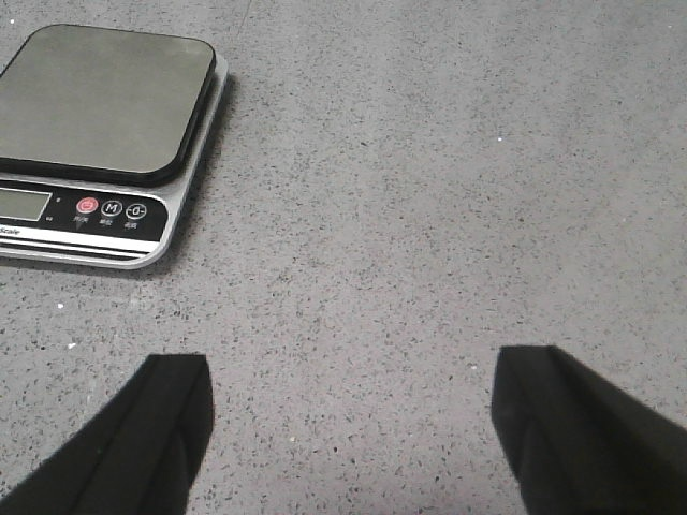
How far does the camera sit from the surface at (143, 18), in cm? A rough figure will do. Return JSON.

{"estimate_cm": 48}

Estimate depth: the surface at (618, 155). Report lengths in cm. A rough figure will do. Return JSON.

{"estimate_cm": 42}

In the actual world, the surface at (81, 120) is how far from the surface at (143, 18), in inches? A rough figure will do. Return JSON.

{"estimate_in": 7}

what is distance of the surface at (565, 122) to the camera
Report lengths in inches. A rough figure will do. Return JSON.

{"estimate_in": 17}

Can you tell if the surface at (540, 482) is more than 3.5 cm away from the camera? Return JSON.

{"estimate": true}

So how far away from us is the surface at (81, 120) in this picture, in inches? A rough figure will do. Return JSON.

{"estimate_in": 13}

